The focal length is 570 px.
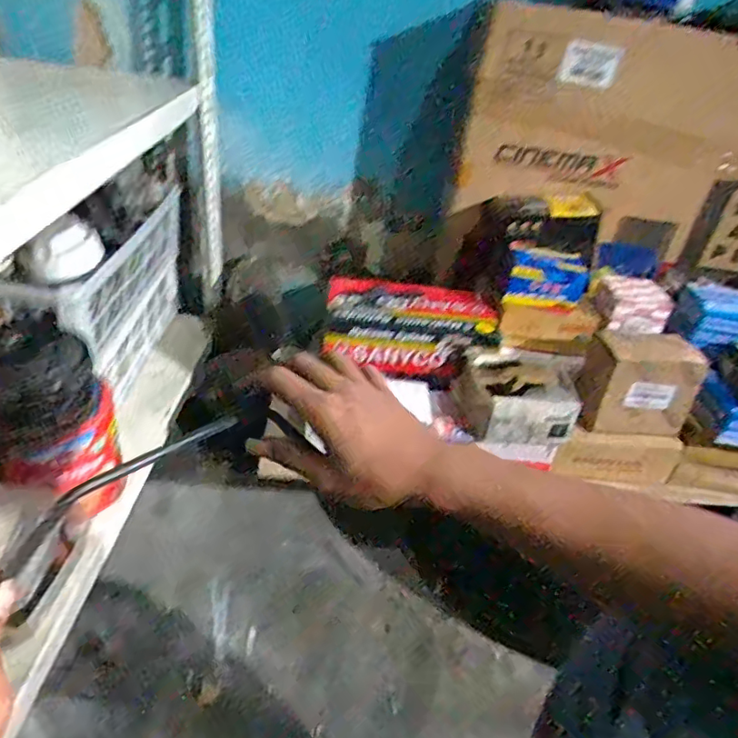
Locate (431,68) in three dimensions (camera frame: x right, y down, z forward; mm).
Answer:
(97, -467, 883)

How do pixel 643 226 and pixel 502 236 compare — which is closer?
pixel 502 236

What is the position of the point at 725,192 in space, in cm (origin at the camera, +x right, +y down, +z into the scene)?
(52.9, -26.2, 84.3)

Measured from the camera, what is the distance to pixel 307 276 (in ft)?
3.917

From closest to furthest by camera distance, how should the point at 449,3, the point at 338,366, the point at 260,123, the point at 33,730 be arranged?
1. the point at 338,366
2. the point at 33,730
3. the point at 449,3
4. the point at 260,123

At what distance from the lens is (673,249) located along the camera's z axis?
1.053 meters

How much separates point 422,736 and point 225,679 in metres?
0.270

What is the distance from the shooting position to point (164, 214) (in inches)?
39.83

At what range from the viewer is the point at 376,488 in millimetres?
377

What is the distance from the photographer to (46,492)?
689 millimetres

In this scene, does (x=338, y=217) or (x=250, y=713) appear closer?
(x=250, y=713)

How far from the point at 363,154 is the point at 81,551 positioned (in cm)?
77.4

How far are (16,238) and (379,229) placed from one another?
0.705 metres

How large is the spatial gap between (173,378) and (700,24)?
95.5cm

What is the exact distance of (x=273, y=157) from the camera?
1.065m

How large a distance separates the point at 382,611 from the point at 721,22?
899mm

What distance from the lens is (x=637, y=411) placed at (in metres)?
0.803

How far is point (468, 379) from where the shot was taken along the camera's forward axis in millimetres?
827

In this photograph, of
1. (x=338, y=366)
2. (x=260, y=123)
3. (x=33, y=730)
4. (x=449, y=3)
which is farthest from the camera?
(x=260, y=123)

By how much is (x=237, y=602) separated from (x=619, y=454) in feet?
1.996

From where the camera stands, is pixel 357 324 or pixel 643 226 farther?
pixel 643 226

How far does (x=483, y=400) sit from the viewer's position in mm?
816

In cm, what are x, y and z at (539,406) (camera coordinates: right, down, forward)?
(22.6, 5.0, 75.4)
